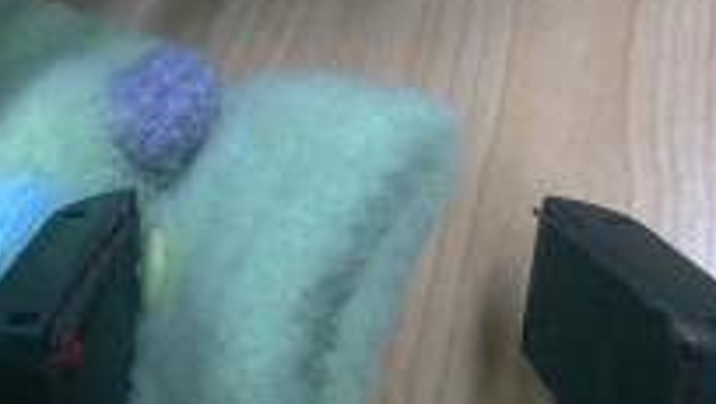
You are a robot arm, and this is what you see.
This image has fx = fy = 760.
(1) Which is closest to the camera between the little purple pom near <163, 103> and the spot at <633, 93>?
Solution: little purple pom near <163, 103>
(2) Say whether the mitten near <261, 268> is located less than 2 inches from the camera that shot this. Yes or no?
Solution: no
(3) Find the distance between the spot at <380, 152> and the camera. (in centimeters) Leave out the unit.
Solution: 9.3
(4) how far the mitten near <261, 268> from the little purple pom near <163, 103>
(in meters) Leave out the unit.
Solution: 0.027
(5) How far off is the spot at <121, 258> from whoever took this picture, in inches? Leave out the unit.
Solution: 3.2
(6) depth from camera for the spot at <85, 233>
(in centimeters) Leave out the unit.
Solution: 7.9
